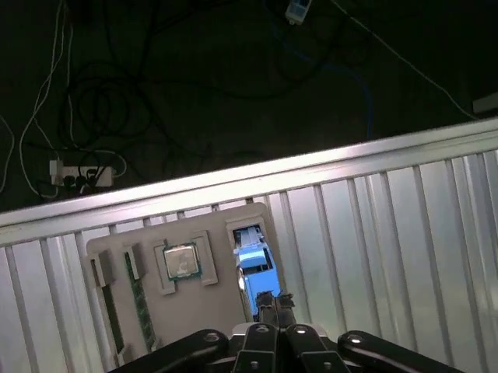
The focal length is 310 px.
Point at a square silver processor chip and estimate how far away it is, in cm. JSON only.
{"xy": [182, 263], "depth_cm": 32.9}
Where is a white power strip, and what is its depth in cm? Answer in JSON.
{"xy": [59, 171], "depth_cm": 111.4}
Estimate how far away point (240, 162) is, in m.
1.162
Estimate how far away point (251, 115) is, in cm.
115.7
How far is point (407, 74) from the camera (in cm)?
117.8
